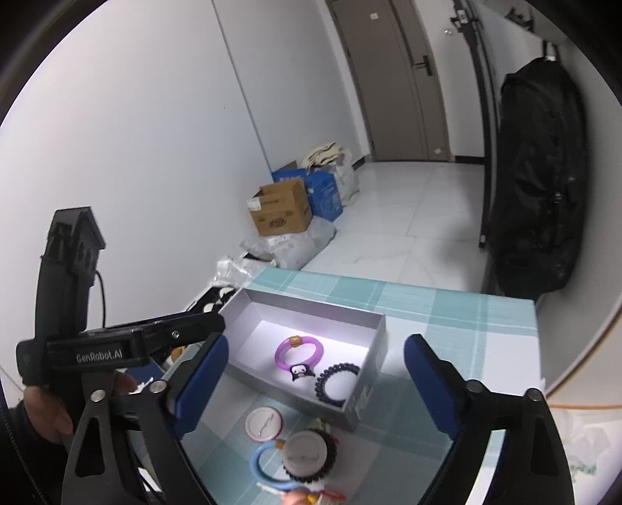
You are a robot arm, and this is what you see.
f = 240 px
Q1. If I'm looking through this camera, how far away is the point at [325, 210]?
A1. 135.5 cm

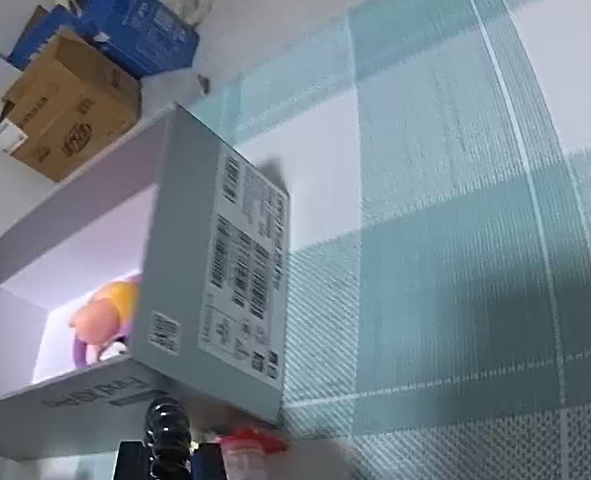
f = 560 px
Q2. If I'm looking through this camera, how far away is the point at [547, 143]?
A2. 15.7 cm

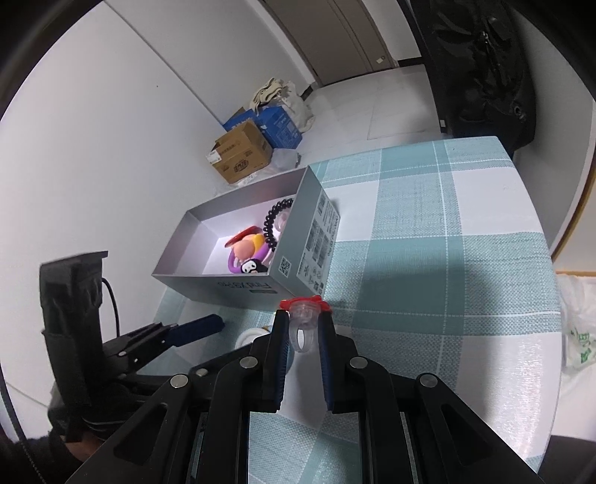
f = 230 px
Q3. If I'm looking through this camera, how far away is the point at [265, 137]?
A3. 108.0 cm

